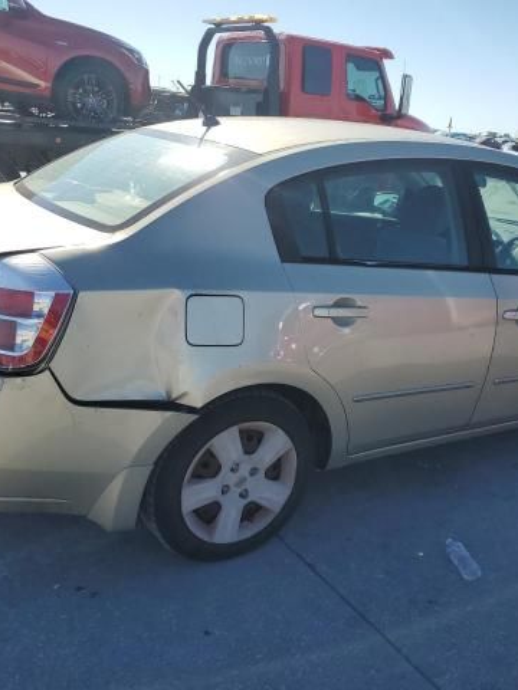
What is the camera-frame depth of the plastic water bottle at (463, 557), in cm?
287.3
